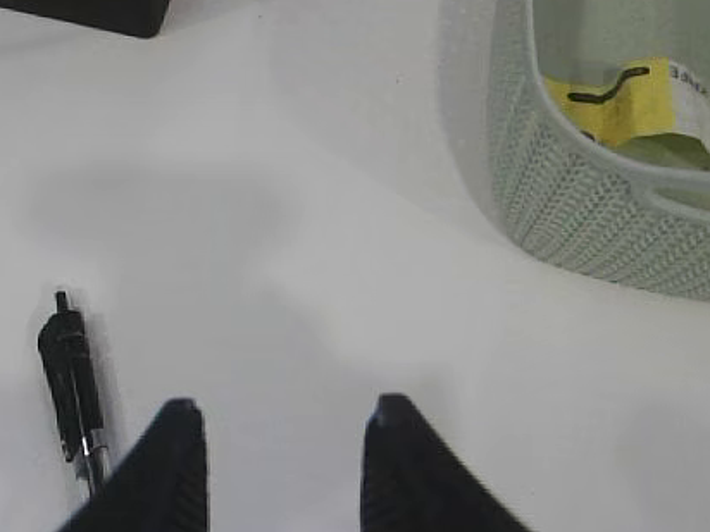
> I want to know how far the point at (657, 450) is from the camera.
11.6 inches
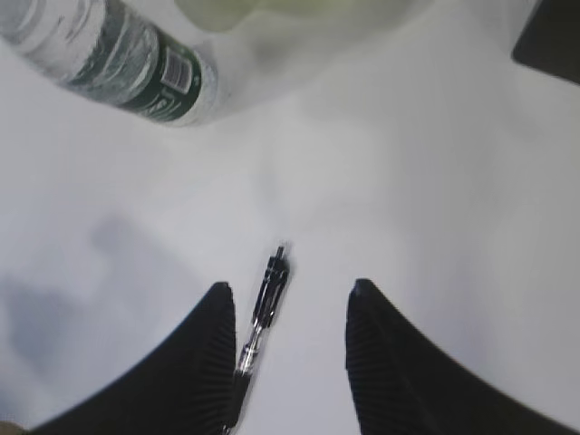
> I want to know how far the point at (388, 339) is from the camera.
3.4 inches
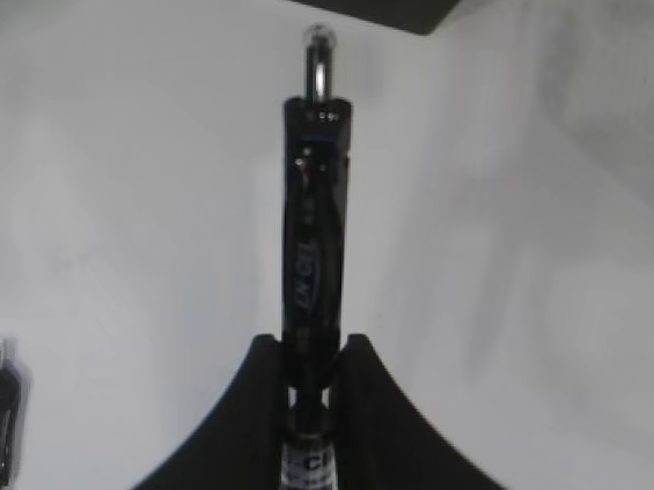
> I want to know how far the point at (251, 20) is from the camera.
9.5 inches
